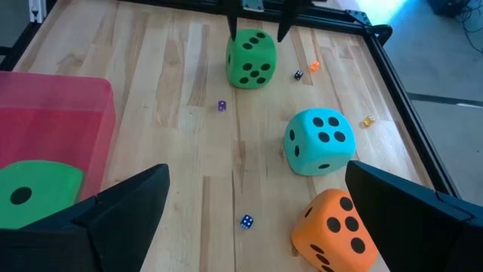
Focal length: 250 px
(1) If the goal is to get the teal die @ <319, 140> farther from the photo's vertical midline, should I tap its left or right side?
Solution: left
(2) A scan reads the image's pixels row by row starting from the top. Which does it reach first, the teal die @ <319, 140> or the green die @ <250, 51>?
Solution: the green die
